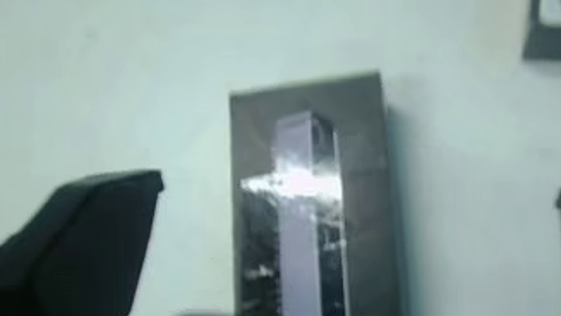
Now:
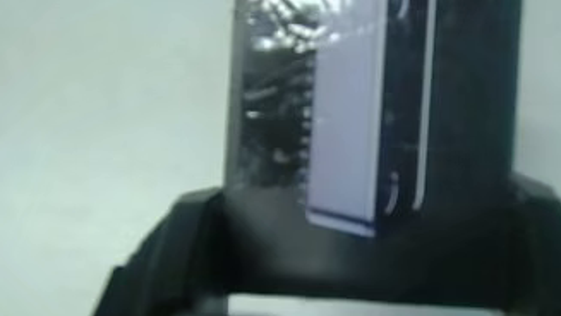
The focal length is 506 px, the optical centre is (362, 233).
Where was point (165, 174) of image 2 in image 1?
[434, 11]
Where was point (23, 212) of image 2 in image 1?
[303, 49]
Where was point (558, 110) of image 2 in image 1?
out of view
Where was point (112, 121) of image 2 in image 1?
out of view
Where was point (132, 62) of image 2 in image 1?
out of view
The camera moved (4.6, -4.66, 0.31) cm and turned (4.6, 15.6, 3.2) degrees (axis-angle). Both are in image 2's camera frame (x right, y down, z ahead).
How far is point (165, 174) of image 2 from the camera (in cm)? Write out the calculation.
Match in image 1: (434, 11)
Lens distortion: small
With the camera's turn undone = (434, 11) rotated by (-4.6, -15.6, -3.2) degrees = (284, 58)
Parallax in x = 284 − 165 = 119 px
Pixels from centre = 284 − 362 = -78 px
Depth = (focal length × move right − pixels from centre × move ahead) ÷ parallax = (506 × 4.6 − (-78) × 0.31) ÷ 119 = (2327.6 − (-24.18)) ÷ 119 = 2351.78 ÷ 119 = 19.8 cm
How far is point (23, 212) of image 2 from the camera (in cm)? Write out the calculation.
Match in image 1: (303, 49)
Lens distortion: small
With the camera's turn undone = (303, 49) rotated by (-4.6, -15.6, -3.2) degrees = (149, 90)
Parallax in x = 149 − 23 = 126 px
Pixels from centre = 149 − 362 = -213 px
Depth = (focal length × move right − pixels from centre × move ahead) ÷ parallax = (506 × 4.6 − (-213) × 0.31) ÷ 126 = (2327.6 − (-66.03)) ÷ 126 = 2393.63 ÷ 126 = 19.0 cm
